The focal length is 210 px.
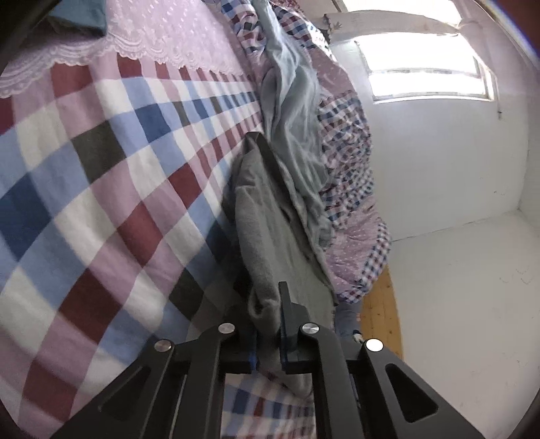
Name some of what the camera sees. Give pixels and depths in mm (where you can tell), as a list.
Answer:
- blown-out window (425, 76)
- checked bedspread (101, 188): 71 mm

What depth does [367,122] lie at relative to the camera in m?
0.782

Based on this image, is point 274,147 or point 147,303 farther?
point 274,147

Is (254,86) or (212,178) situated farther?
(254,86)

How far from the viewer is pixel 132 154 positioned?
0.287ft

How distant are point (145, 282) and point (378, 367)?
0.110 m

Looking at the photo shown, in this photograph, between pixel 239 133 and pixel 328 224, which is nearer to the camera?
pixel 239 133

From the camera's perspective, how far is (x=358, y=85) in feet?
2.947

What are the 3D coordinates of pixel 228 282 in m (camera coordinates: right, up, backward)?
(-0.029, -0.036, -0.155)

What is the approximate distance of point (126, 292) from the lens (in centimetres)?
7.9

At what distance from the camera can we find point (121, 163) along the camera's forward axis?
8.1 cm

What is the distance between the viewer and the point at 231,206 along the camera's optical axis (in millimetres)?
203

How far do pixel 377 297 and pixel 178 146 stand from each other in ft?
4.858

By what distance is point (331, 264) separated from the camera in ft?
2.834

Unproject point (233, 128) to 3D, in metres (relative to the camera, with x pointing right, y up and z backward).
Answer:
(-0.044, 0.145, -0.255)

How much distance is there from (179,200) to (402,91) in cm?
151.4

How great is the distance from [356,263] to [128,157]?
95.6cm

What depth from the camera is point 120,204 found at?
81mm
